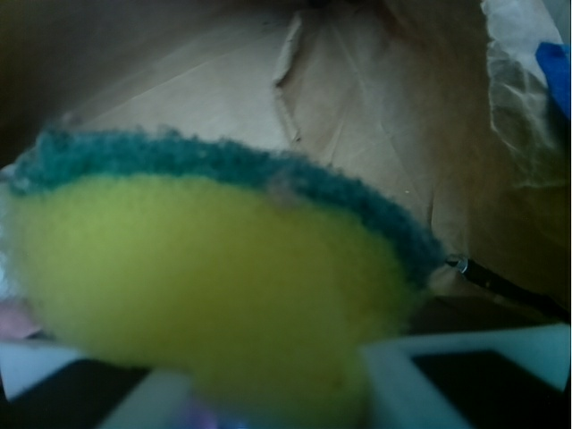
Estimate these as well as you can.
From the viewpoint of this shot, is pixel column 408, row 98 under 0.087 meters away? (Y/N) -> N
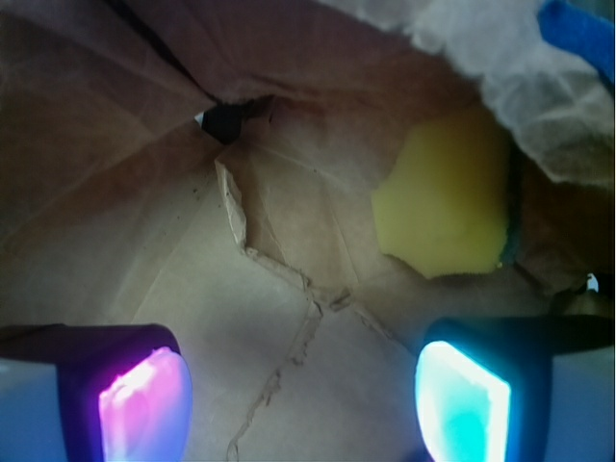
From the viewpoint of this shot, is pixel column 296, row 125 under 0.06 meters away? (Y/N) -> N
